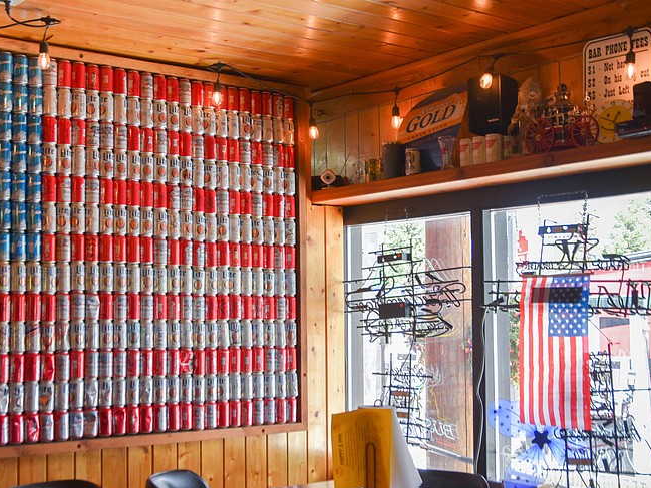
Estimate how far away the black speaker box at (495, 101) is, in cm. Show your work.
Opposite edges: (494, 76), (494, 134)
True size ~ 26.7 cm
Apparent size = 134 - 76 = 58 px
Focal length ~ 920 px
Depth = focal length * true size / apparent size = 920 * 26.7 / 58 = 423.5 cm
